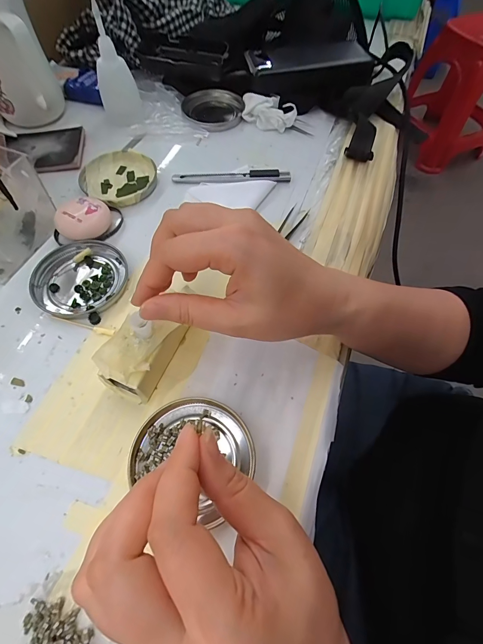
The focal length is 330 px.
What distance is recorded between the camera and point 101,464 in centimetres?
21.6

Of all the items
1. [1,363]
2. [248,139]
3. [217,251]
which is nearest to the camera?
[217,251]

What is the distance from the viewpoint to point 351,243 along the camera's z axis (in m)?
0.31

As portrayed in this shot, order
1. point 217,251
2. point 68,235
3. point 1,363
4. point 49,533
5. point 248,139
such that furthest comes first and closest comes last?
point 248,139 → point 68,235 → point 1,363 → point 49,533 → point 217,251

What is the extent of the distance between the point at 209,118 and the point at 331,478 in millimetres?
515

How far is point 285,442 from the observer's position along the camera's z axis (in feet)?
0.73

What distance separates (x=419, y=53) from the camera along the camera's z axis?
563mm

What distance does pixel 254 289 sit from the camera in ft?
0.59

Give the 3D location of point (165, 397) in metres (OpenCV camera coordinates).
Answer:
(-0.056, 0.055, 0.238)

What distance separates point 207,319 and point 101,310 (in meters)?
0.13

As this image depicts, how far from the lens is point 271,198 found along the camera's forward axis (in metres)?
0.34

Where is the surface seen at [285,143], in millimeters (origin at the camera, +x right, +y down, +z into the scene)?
(54, -215, 392)

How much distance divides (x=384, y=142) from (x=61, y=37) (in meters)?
0.46

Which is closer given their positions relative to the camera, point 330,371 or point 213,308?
point 213,308

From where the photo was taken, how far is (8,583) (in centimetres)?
18.7

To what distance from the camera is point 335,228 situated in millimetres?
314

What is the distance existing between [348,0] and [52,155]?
0.43 m

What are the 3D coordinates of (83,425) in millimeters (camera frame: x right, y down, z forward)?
(-111, 73, 229)

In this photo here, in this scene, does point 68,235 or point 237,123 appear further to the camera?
point 237,123

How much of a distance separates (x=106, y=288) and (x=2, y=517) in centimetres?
17.5

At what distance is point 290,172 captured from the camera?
0.37 metres

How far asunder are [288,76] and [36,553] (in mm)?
509
